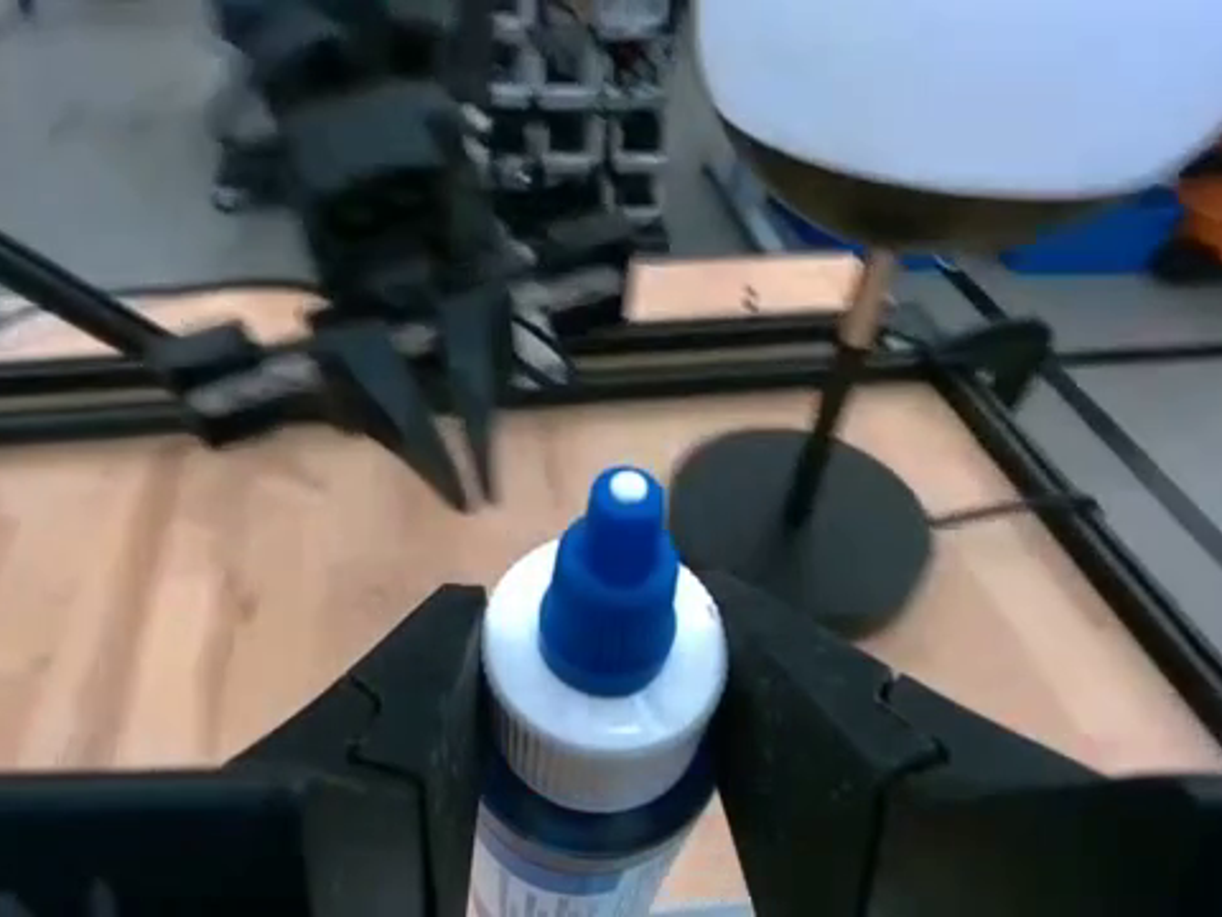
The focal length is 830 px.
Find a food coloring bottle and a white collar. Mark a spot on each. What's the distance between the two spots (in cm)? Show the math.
Food coloring bottle: at (602, 635), depth ~ 7.4 cm
White collar: at (589, 747), depth ~ 7.6 cm
Gap in the image plane ~ 1.1 cm
Depth gap = 7.6 - 7.4 = 0.2 cm
Straight-line distance = sqrt(gap in the image plane**2 + depth gap**2) = sqrt(1.1**2 + 0.2**2) = 1.1 cm
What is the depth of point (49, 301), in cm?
48.4
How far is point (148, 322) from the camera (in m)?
0.515
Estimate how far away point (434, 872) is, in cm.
6.5
